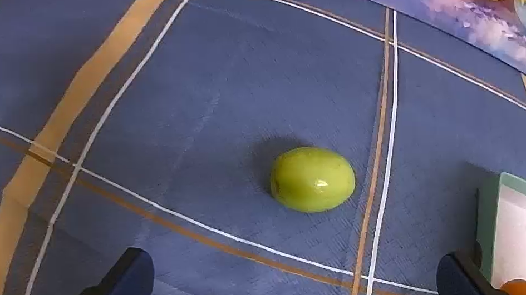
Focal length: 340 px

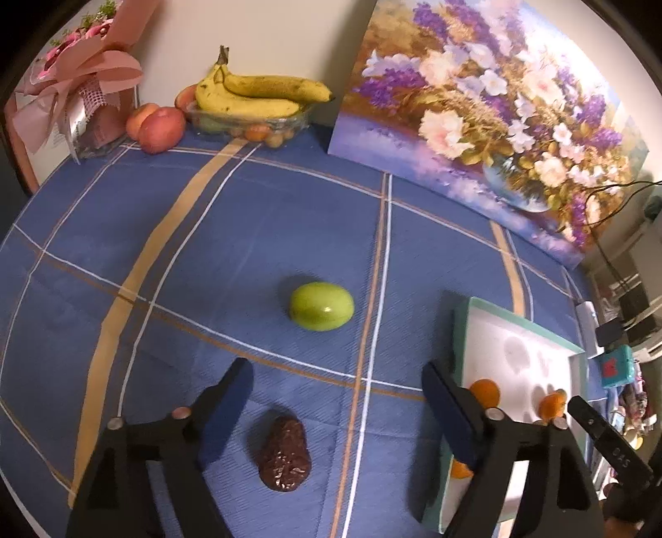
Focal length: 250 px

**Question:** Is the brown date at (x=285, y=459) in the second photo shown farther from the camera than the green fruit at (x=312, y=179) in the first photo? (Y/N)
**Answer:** N

